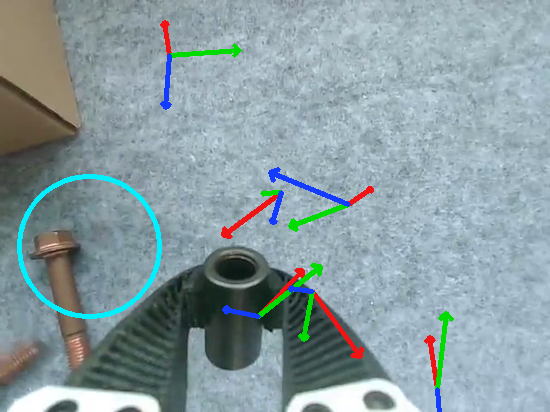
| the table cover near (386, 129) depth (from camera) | 0.181 meters |
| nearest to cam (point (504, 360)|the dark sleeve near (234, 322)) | The dark sleeve near (234, 322) |
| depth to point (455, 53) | 0.185 meters |
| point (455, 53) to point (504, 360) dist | 0.139 meters |
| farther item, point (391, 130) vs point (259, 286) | Point (391, 130) |
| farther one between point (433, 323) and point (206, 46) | Point (206, 46) |
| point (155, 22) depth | 0.198 meters |
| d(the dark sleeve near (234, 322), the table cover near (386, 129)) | 0.115 meters |
